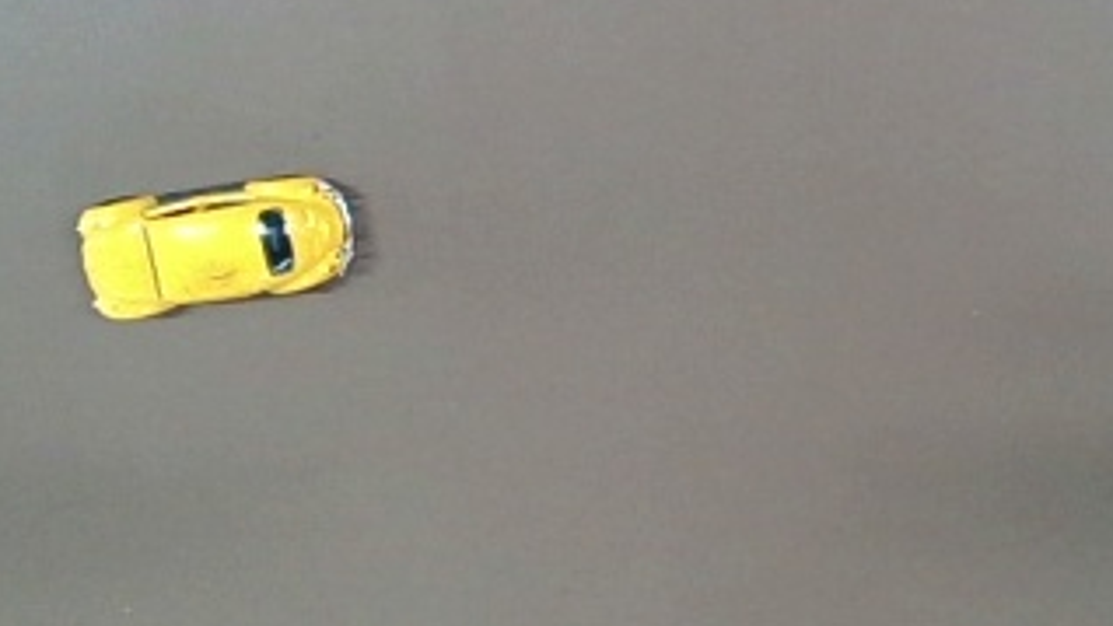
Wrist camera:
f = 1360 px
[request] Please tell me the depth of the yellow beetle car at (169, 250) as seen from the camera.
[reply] 0.530 metres.
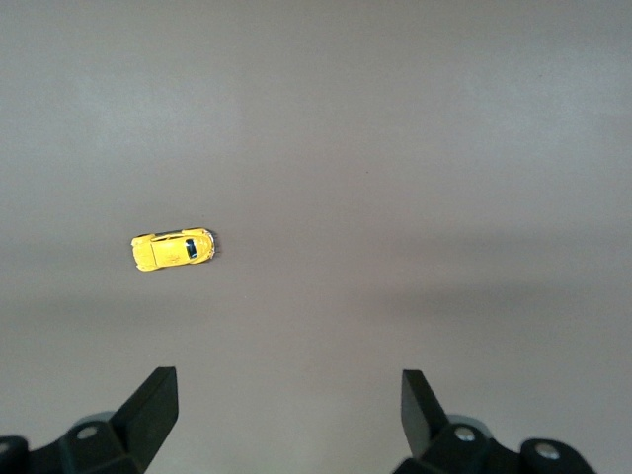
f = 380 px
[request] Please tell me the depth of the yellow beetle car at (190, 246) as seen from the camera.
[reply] 0.492 metres.
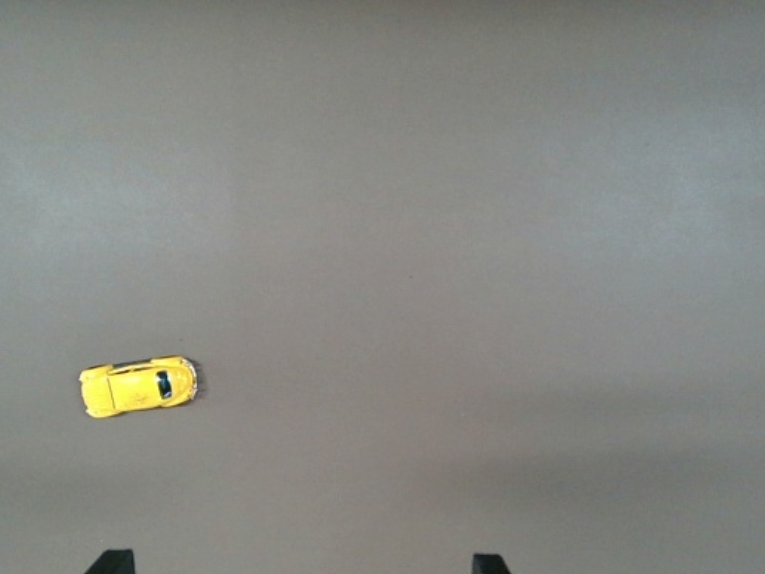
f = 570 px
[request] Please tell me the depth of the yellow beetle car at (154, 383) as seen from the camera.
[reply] 0.523 metres.
